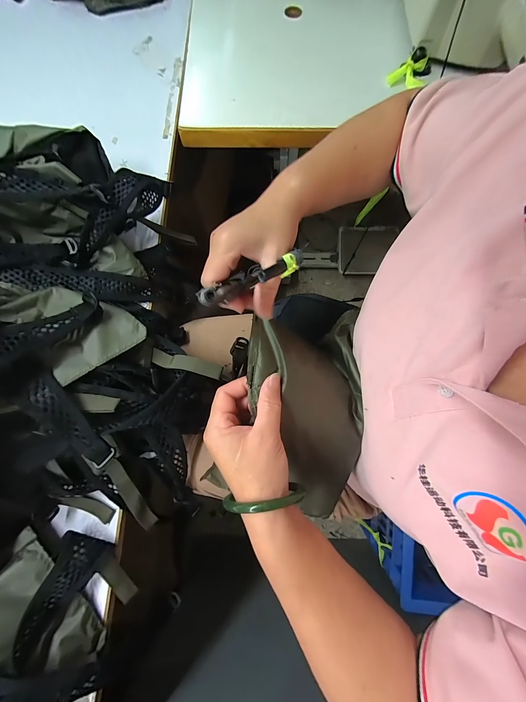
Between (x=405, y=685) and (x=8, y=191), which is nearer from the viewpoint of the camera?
(x=405, y=685)

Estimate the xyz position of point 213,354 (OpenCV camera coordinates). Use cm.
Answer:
(-8.9, 0.5, 48.2)

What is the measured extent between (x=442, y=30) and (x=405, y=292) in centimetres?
60.8

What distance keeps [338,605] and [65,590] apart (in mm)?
335

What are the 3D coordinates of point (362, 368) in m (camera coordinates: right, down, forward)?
(0.112, 0.019, 0.303)

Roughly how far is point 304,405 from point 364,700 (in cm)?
20.5

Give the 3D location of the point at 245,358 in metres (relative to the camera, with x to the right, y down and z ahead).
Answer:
(-0.032, 0.013, 0.478)

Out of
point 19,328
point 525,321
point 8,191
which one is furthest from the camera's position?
point 8,191

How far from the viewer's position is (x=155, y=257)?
1.555ft

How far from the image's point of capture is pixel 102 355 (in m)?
0.346

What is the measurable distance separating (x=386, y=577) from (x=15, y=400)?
821 millimetres

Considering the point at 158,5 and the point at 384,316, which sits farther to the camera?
the point at 158,5

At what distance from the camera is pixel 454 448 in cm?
19.5

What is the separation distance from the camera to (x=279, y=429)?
0.235 m

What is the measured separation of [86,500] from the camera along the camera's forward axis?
0.382 m

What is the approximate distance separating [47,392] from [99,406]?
0.184ft

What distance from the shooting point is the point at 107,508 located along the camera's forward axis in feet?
1.255

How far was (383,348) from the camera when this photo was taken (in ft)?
0.907

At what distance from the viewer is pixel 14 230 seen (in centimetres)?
39.8

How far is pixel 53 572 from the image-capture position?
32.4 cm

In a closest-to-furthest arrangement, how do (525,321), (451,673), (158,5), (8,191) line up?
(525,321) → (451,673) → (8,191) → (158,5)

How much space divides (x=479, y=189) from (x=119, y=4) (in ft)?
2.995

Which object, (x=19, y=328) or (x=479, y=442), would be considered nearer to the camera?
(x=479, y=442)
